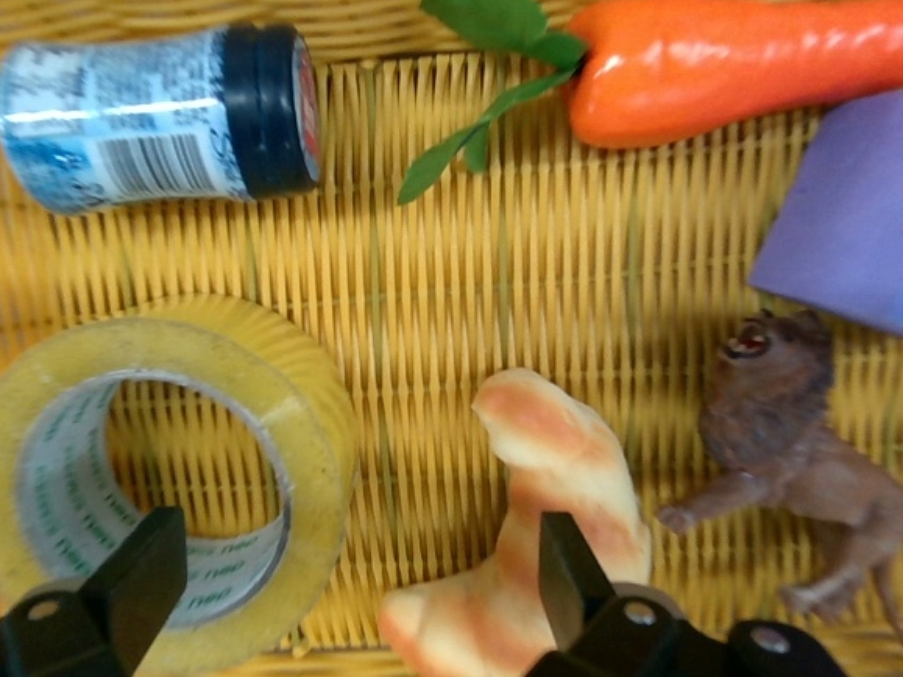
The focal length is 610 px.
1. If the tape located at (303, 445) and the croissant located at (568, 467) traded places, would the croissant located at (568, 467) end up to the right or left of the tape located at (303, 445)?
left
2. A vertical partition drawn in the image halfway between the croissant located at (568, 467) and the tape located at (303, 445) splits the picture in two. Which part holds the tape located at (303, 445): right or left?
left
